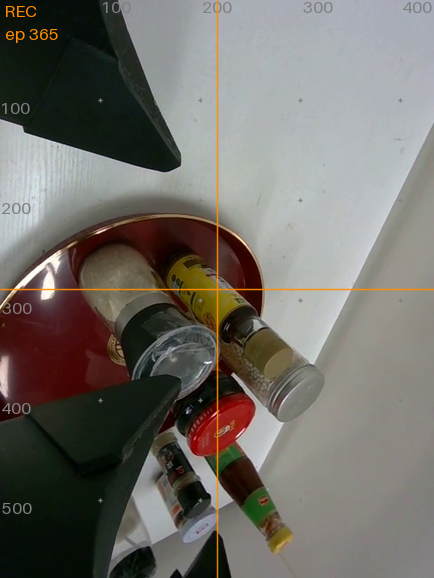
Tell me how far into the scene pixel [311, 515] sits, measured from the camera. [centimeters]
71.1 cm
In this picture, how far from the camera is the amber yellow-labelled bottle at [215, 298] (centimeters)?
28.5 cm
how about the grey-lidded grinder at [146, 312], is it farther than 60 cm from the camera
no
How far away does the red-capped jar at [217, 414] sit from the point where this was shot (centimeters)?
27.7 cm
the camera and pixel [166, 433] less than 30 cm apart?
no
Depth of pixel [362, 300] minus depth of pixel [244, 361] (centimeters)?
27.3 cm
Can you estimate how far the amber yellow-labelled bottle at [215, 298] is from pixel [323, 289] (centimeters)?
30.5 cm
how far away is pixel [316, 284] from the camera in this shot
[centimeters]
52.0 cm
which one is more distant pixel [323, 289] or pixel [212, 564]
pixel [323, 289]
